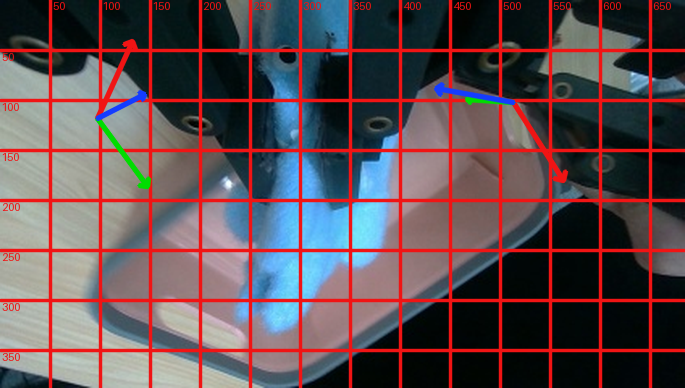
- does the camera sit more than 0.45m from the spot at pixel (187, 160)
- No
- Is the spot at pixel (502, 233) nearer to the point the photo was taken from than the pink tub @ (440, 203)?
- Yes
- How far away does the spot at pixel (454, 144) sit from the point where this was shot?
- 0.303m
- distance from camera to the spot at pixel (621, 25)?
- 0.103m
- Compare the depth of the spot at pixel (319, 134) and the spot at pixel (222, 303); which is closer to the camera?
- The spot at pixel (319, 134)
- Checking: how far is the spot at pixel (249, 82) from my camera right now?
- 0.076m
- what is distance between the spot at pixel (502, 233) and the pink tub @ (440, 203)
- 0.063m
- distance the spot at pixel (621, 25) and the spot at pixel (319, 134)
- 0.098m
